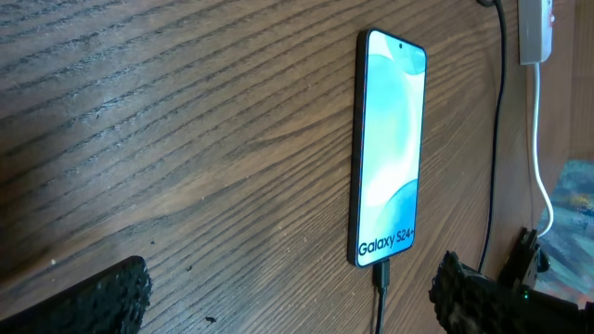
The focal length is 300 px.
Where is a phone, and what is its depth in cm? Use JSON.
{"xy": [391, 69], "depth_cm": 20.3}
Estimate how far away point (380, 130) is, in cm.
20.2
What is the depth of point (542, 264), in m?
0.506
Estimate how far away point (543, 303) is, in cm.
38.5
